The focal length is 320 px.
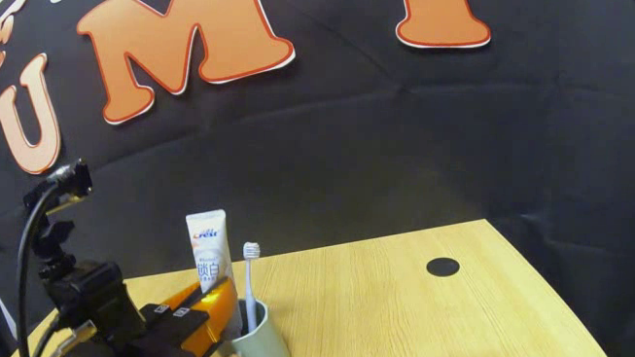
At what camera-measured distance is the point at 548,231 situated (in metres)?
0.51

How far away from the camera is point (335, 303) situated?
402 millimetres

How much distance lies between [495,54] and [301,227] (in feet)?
1.60

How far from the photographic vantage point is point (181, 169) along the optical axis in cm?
52.4

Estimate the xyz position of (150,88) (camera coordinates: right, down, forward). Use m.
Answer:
(-0.275, -0.192, 0.460)

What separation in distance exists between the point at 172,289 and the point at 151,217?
17.3 cm

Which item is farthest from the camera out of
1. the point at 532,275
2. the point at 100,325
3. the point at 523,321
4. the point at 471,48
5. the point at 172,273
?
the point at 172,273

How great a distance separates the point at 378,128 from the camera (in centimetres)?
48.2

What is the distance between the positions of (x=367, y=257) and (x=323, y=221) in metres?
0.11

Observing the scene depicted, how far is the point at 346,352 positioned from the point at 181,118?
469 mm

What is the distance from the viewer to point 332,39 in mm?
428

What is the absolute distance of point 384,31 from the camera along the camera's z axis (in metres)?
0.42

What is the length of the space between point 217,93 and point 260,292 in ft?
1.22

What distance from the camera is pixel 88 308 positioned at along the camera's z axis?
135 millimetres

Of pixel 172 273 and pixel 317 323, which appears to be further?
pixel 172 273

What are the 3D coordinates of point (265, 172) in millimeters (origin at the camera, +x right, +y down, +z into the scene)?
(-86, -13, 522)

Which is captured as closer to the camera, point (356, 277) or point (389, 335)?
point (389, 335)

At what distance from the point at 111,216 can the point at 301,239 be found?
42.3 centimetres

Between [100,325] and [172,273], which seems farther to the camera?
[172,273]

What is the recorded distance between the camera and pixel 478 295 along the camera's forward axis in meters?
0.34

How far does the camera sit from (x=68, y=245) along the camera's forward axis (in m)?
0.62

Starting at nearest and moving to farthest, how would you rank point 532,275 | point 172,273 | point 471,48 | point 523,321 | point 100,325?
point 100,325
point 523,321
point 532,275
point 471,48
point 172,273

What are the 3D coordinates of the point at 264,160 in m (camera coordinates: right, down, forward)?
(-0.087, -0.037, 0.513)
